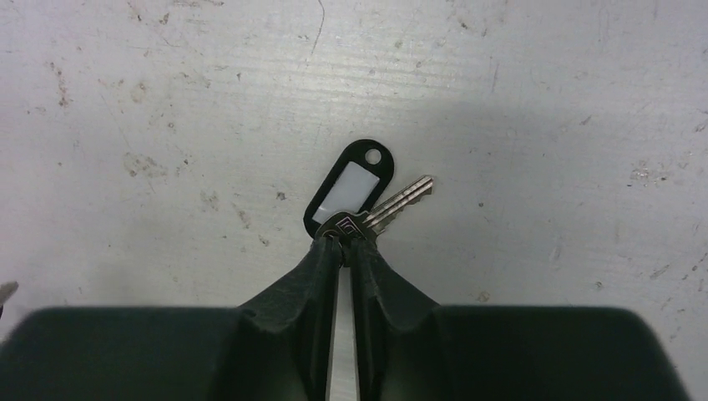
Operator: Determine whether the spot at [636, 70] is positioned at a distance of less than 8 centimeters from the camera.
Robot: no
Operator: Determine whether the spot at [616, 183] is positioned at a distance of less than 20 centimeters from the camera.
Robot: yes
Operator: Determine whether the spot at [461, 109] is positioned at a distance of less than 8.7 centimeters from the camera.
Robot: no
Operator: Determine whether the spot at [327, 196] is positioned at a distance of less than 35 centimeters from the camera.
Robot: yes
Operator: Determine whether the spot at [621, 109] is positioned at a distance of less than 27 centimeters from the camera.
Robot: yes
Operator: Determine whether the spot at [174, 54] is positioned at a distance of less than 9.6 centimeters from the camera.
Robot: no
